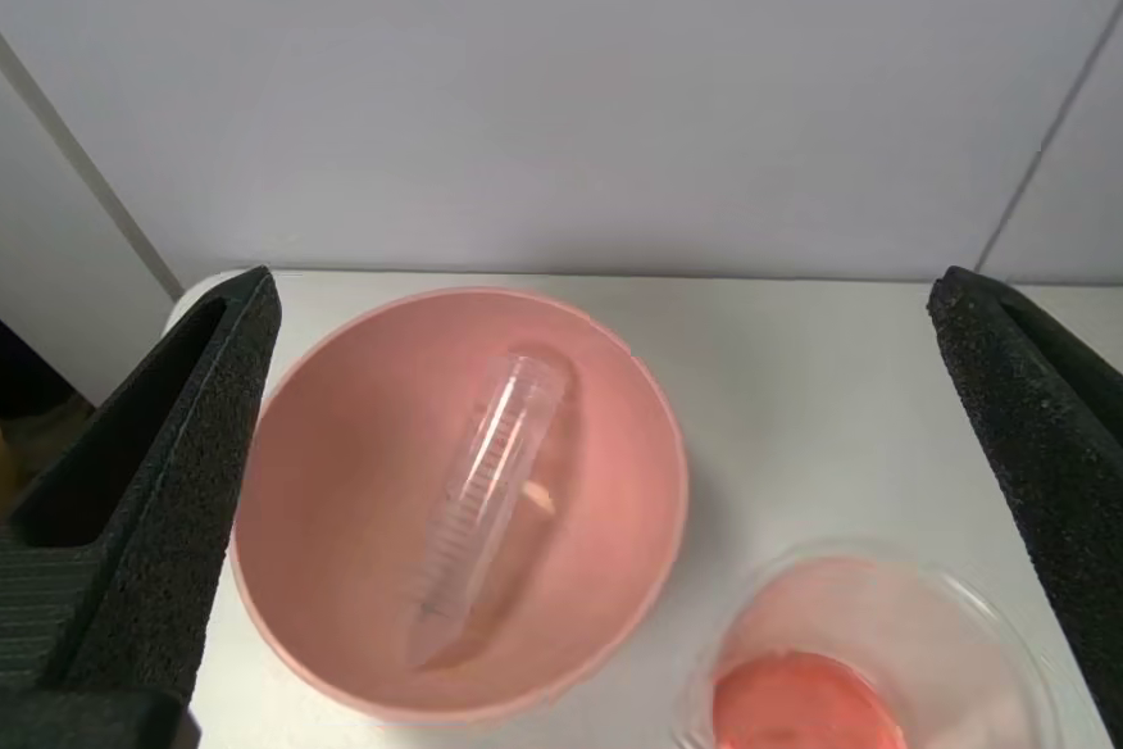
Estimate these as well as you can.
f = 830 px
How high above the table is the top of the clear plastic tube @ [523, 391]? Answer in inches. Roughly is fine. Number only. 2
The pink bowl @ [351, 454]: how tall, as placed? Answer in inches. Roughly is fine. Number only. 3
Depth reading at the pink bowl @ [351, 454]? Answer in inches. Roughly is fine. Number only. 13
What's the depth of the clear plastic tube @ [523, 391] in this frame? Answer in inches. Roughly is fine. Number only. 13
